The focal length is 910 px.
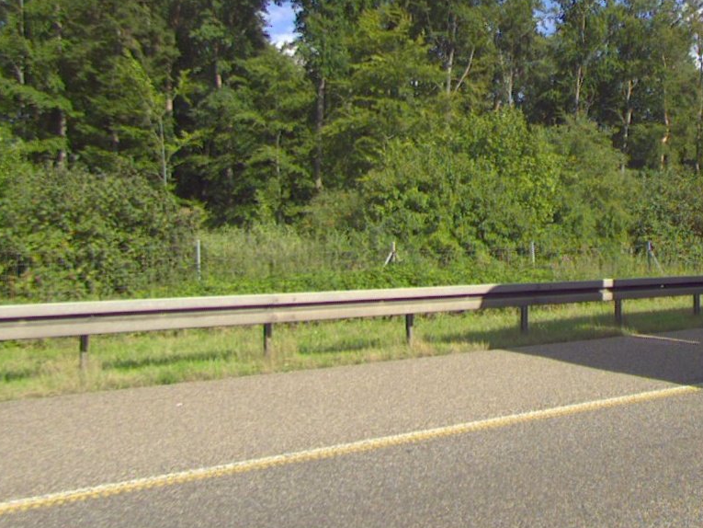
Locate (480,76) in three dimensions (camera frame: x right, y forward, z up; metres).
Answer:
(10.00, 69.36, 13.94)

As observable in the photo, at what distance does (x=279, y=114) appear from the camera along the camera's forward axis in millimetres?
59145

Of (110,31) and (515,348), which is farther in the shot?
(110,31)

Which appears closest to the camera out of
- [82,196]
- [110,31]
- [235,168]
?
[82,196]

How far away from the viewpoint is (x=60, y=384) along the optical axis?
8.78 m

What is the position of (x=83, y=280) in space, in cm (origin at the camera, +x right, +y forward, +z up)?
(-465, 1672, -26)

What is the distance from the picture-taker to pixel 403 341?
1175 centimetres

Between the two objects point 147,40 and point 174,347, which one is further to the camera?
point 147,40

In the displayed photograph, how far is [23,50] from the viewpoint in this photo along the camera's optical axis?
190 ft

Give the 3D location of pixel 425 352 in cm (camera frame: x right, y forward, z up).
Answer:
(90, 1081, -101)

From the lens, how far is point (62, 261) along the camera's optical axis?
652 inches

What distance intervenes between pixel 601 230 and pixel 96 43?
43.7 m

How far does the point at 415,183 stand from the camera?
79.0 ft

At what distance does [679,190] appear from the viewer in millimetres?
26110

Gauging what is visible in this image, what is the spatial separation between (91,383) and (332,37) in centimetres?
5022

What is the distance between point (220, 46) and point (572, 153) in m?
42.4

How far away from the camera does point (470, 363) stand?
9.75 m

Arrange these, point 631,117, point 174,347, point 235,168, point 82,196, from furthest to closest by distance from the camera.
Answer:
point 631,117
point 235,168
point 82,196
point 174,347

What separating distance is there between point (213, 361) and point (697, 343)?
598cm

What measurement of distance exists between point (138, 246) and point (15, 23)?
50864 mm

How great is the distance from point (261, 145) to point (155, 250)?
42384 mm

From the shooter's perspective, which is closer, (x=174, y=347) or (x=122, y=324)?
(x=122, y=324)

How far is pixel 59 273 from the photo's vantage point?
15.6 meters
